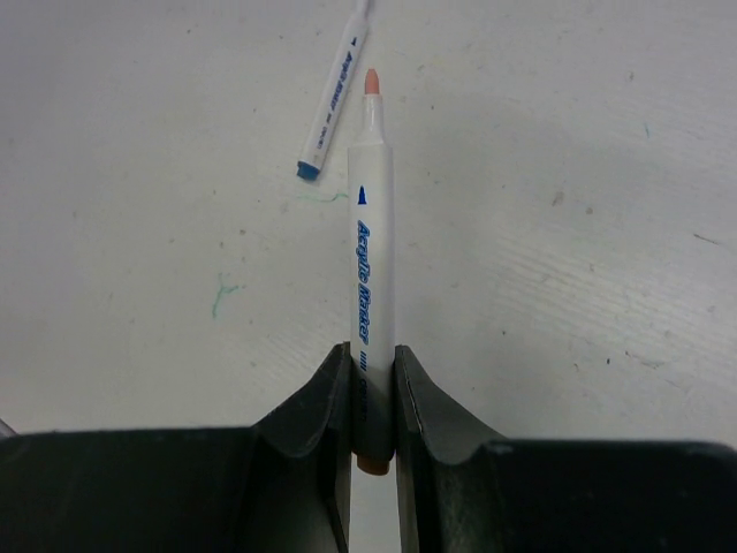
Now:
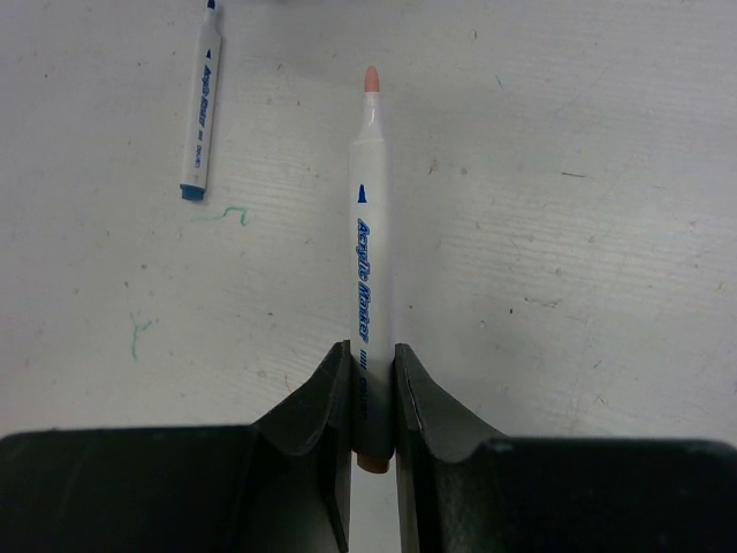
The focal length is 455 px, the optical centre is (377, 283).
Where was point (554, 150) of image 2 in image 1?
[690, 210]
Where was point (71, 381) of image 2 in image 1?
[148, 325]
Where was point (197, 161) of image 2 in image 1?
[320, 143]
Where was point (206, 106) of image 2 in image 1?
[340, 91]
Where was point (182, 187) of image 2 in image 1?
[300, 164]
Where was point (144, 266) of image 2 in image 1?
[243, 231]
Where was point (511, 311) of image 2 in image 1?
[608, 361]
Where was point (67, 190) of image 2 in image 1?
[184, 143]
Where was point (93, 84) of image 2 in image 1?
[232, 48]
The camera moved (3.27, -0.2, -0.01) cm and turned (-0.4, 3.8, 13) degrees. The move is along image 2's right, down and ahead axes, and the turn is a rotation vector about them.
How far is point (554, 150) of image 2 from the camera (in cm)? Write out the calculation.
Match in image 1: (690, 210)
Lens distortion: small
With the camera's turn undone = (690, 210) rotated by (0.4, -3.8, -13) degrees = (625, 147)
Parallax in x = 625 − 554 = 71 px
Pixels from centre = 625 − 377 = 248 px
Depth = (focal length × move right − pixels from centre × move ahead) / parallax = (455 × 3.27 − 248 × (-0.01)) / 71 = (1487.85 − (-2.48)) / 71 = 1490.33 / 71 = 21.0 cm
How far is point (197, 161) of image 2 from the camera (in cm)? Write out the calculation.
Match in image 1: (320, 143)
Lens distortion: small
With the camera's turn undone = (320, 143) rotated by (0.4, -3.8, -13) degrees = (258, 158)
Parallax in x = 258 − 197 = 61 px
Pixels from centre = 258 − 377 = -119 px
Depth = (focal length × move right − pixels from centre × move ahead) / parallax = (455 × 3.27 − (-119) × (-0.01)) / 61 = (1487.85 − 1.19) / 61 = 1486.66 / 61 = 24.4 cm
